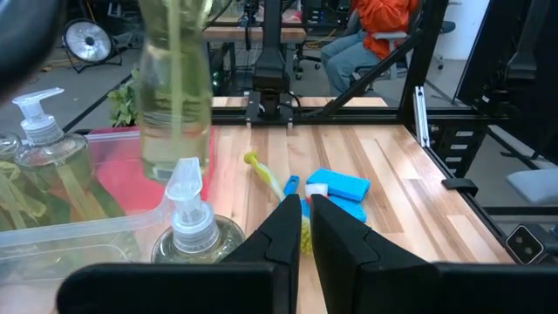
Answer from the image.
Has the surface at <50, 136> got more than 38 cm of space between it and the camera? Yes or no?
No.

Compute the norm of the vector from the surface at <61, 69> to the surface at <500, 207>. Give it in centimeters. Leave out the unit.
457.0

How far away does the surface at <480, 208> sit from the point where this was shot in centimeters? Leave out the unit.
47.0

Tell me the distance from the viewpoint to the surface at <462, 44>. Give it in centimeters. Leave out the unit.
315.2

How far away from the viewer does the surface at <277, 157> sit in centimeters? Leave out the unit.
59.0

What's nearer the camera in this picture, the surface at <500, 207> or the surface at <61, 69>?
surface at <500, 207>

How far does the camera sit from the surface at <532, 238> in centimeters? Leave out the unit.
36.6

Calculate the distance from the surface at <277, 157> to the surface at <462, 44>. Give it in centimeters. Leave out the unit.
353.3

